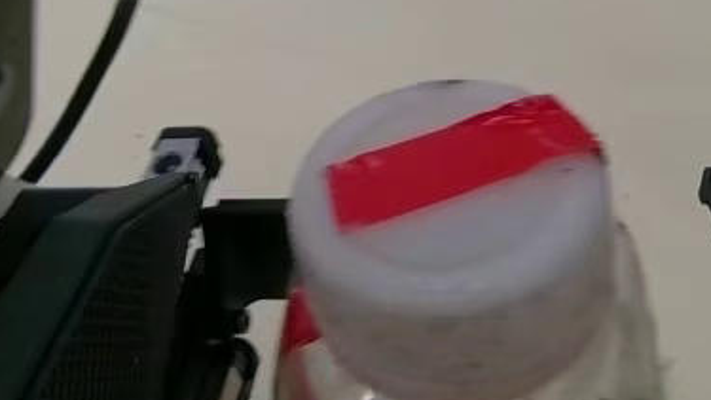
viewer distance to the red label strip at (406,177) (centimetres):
10.0
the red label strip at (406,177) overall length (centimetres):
3.6
